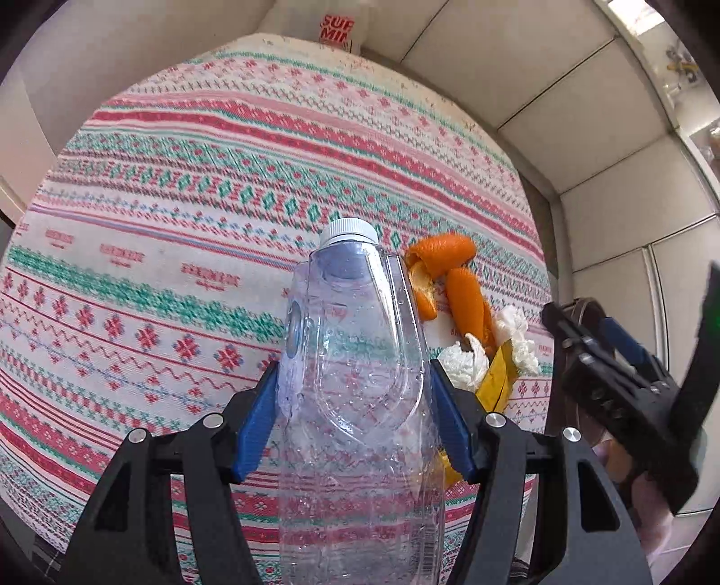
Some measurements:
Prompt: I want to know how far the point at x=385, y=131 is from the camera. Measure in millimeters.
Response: Around 263 mm.

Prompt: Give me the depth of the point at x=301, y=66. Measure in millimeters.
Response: Somewhere near 249 mm.

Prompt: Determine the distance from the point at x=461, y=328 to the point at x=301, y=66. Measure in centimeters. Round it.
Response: I get 35 cm.

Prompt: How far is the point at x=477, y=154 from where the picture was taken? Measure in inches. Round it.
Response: About 13 in from the camera.

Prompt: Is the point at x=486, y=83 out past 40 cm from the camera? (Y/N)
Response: Y

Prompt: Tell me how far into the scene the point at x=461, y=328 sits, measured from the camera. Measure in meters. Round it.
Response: Approximately 0.22 m.

